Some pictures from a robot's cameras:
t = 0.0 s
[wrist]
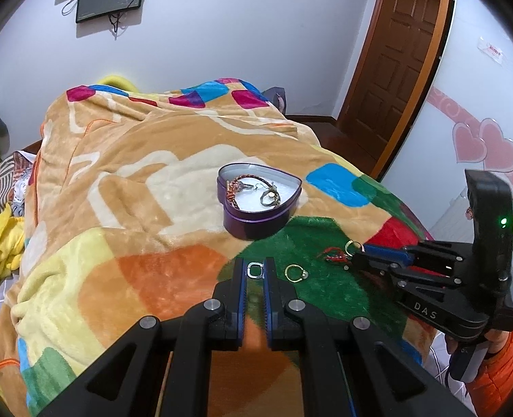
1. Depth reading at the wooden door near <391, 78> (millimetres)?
1288 mm
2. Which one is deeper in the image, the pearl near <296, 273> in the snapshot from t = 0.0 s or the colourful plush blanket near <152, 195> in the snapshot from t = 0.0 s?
the colourful plush blanket
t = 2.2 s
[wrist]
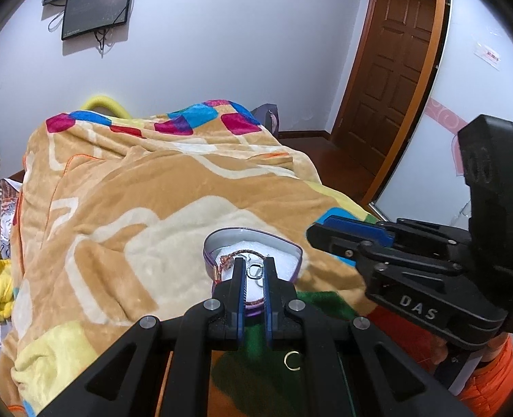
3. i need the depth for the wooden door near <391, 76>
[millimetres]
1232 mm
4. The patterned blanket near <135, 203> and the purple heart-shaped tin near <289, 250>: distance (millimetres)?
202 mm
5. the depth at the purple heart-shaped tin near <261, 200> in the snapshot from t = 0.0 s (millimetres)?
234 mm
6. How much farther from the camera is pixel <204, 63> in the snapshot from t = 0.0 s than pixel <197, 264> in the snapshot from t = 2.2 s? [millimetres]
911 mm
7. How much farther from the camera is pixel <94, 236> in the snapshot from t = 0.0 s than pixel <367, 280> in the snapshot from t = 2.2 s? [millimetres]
50 mm
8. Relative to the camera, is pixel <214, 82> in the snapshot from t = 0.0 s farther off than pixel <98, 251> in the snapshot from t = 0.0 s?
yes
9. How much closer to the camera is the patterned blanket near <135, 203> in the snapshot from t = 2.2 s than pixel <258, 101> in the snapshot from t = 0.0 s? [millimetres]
429 mm
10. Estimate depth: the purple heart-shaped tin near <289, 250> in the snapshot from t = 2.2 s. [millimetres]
215 mm
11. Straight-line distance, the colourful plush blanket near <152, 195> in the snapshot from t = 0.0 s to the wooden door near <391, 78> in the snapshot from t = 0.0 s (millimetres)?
2028 mm
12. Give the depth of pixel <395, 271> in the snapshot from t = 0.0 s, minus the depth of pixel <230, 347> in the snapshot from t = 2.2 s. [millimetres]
65 mm
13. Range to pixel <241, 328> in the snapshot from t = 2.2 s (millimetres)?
70 mm
